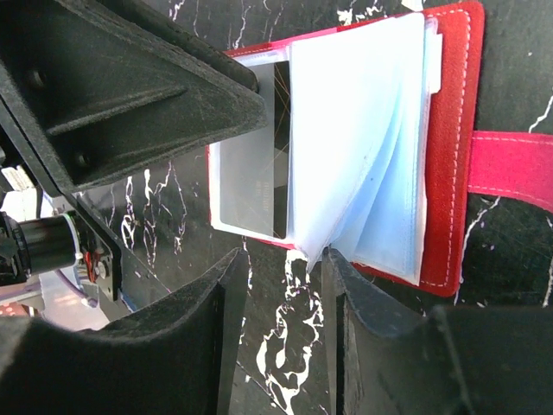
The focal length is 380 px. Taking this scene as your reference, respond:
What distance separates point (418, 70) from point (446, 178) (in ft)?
0.129

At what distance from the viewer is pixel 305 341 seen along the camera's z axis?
209 millimetres

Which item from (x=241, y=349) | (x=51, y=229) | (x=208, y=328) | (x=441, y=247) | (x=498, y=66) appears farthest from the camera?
(x=51, y=229)

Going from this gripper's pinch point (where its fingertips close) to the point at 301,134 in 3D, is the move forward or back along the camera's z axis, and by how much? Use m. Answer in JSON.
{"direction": "forward", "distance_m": 0.022}

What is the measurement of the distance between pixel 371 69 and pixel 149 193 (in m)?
0.234

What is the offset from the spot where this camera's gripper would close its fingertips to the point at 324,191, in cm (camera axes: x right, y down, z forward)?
(1.9, -2.6, 1.7)

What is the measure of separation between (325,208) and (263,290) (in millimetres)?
84

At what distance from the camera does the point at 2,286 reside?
388 millimetres

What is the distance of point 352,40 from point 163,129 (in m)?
0.081

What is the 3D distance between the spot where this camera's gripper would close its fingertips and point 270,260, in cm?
7.1

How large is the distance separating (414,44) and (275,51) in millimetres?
75

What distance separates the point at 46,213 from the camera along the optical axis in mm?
539

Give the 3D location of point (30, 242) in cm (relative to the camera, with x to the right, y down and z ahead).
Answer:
(-26.1, 3.7, 41.4)

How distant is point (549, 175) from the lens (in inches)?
4.29

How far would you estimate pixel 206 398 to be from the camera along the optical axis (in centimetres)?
8.7

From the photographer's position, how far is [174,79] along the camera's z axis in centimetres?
13.9

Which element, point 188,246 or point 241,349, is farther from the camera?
point 188,246

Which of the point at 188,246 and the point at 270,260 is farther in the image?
the point at 188,246

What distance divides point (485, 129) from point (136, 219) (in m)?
0.301

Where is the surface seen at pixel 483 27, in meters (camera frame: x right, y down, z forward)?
(0.067, -0.058, 0.117)

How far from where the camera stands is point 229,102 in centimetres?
14.7

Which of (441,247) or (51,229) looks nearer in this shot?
(441,247)

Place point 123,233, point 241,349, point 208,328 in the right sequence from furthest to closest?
point 123,233, point 241,349, point 208,328

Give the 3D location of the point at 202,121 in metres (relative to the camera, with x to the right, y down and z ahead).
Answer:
(-0.029, -0.034, 0.150)

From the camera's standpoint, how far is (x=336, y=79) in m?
0.152

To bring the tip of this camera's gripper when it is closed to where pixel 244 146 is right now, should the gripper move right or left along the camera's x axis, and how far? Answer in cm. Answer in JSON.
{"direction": "left", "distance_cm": 2.0}

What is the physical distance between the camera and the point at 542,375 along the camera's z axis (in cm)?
2.9
